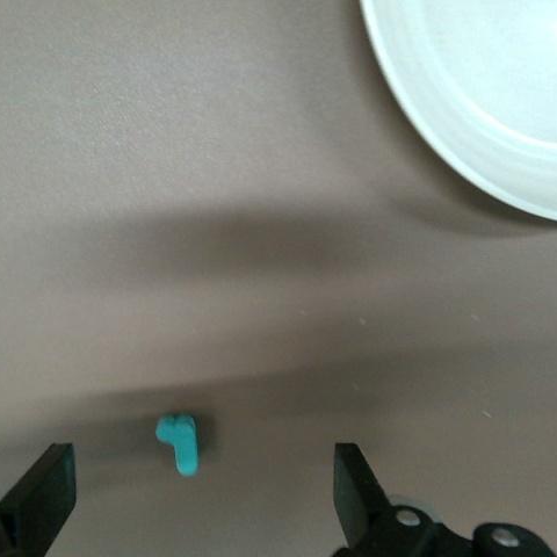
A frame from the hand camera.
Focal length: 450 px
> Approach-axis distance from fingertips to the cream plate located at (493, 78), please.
1.7 centimeters or so.
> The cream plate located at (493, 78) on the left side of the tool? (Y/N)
N
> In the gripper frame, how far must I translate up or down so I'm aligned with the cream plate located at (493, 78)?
It's 13.9 centimeters up.
